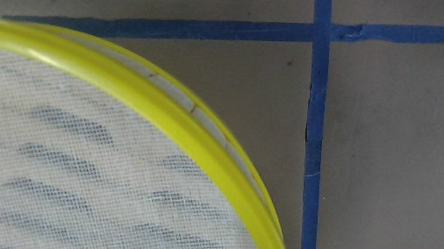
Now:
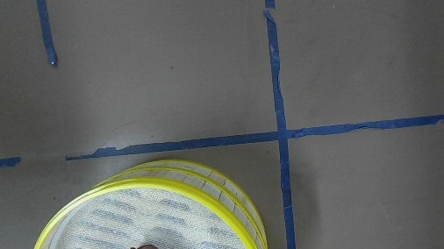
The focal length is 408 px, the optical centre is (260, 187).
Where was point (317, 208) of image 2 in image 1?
[364, 181]
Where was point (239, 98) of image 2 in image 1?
out of view
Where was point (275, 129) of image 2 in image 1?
[311, 18]
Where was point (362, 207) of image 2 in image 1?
[443, 187]
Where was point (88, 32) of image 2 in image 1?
out of view
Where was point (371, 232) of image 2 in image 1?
out of view
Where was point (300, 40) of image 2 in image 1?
out of view
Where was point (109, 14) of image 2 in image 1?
out of view
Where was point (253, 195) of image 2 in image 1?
[250, 147]
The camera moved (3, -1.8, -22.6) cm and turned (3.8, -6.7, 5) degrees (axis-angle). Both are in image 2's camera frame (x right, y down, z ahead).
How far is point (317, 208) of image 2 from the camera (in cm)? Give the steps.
Same point in image 1: (364, 181)
Lens distortion: small
Without the rotation = (364, 181) rotated by (-3.8, 6.7, -5) degrees = (417, 197)
Parallax in x = 417 - 317 = 100 px
Pixels from centre = 417 - 260 = 157 px
Depth = (focal length * move right - pixels from centre * move ahead) / parallax = (408 * 3 - 157 * (-22.6)) / 100 = (1224 - (-3548.2)) / 100 = 4772.2 / 100 = 47.7 cm
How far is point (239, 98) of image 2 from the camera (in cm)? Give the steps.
Same point in image 1: out of view, so can't triangulate
Depth: about 45.1 cm
